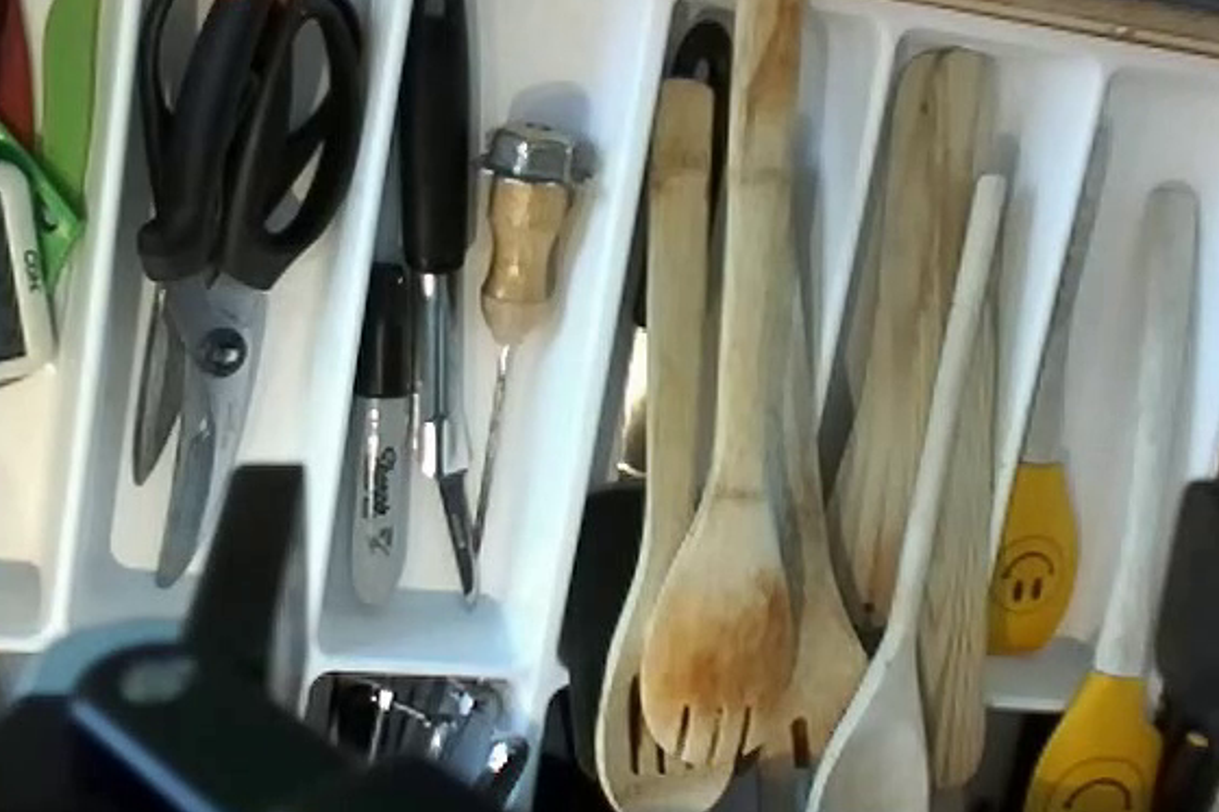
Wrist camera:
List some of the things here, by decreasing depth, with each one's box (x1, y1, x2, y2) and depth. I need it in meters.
- yellow smiley spatula: [988, 126, 1108, 655]; 0.688 m
- wooden spoon: [834, 48, 993, 627]; 0.631 m
- black marker: [348, 263, 414, 605]; 0.618 m

